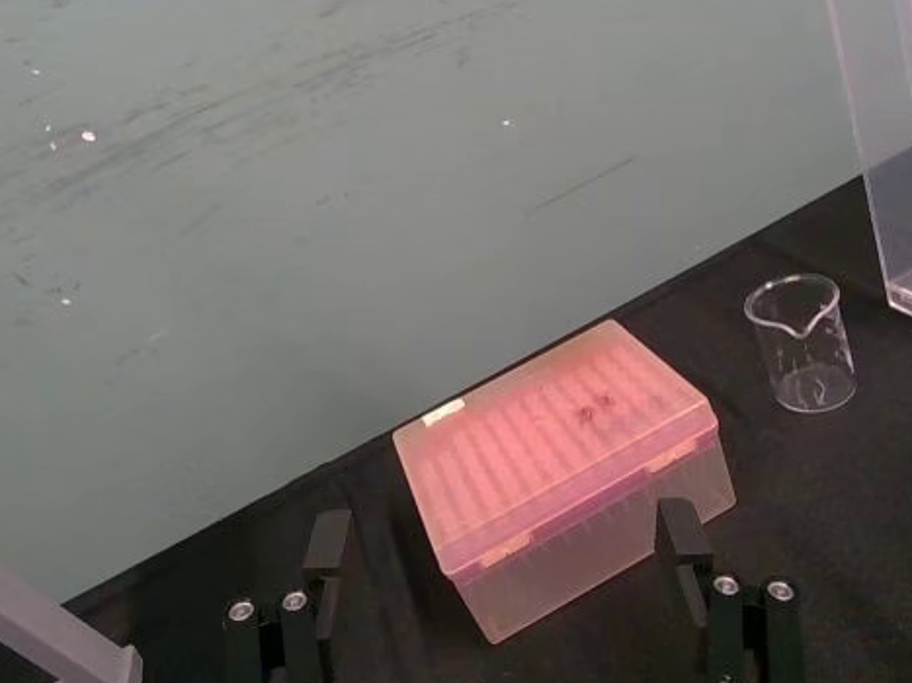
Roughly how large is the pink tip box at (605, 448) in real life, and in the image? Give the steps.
Real span ≈ 11.6 cm
Endpoints: (432, 544), (702, 395)
Span in pixels = √((702 − 432)² + (544 − 395)²) = 308 px
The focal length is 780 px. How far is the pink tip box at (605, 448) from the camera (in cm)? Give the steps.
Distance = focal length × real span ÷ span in pixels = 780 × 11.6 ÷ 308 = 29.4 cm
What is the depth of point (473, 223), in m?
0.687
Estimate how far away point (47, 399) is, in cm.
62.3
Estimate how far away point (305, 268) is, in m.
0.652
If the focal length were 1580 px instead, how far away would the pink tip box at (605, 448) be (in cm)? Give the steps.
Distance = focal length × real span ÷ span in pixels = 1580 × 11.6 ÷ 308 = 59.5 cm
